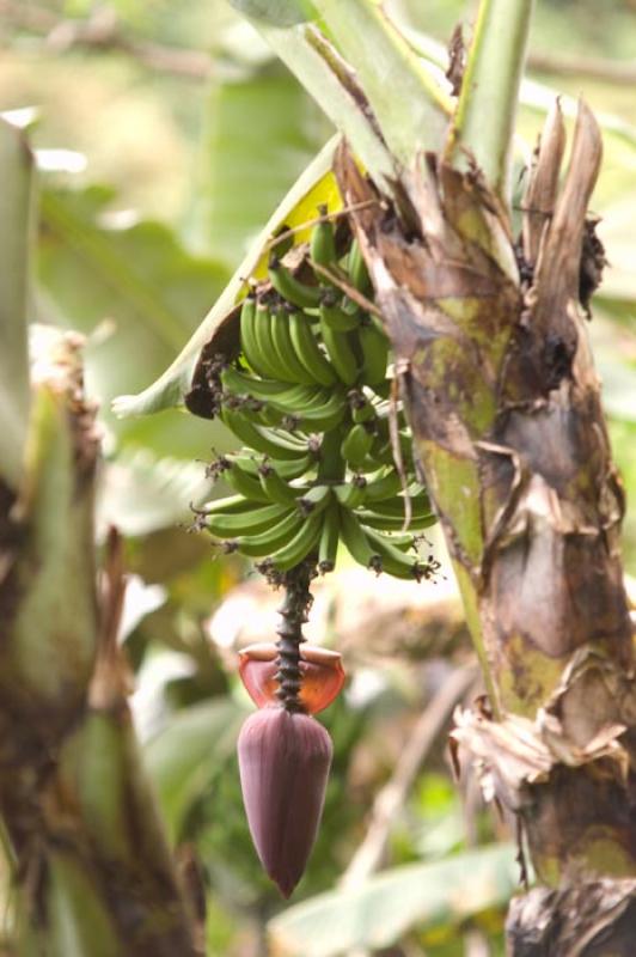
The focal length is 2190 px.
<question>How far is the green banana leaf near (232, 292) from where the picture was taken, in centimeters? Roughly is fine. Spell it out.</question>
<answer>three hundred thirty-four centimetres</answer>
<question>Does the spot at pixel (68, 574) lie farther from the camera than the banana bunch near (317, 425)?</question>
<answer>yes</answer>
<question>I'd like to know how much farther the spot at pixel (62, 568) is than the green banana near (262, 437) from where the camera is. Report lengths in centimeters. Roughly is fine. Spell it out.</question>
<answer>one hundred ten centimetres</answer>
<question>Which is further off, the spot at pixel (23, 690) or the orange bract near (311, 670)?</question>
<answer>the spot at pixel (23, 690)</answer>
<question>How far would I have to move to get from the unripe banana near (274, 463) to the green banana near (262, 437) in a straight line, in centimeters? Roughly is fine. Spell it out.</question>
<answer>six centimetres</answer>
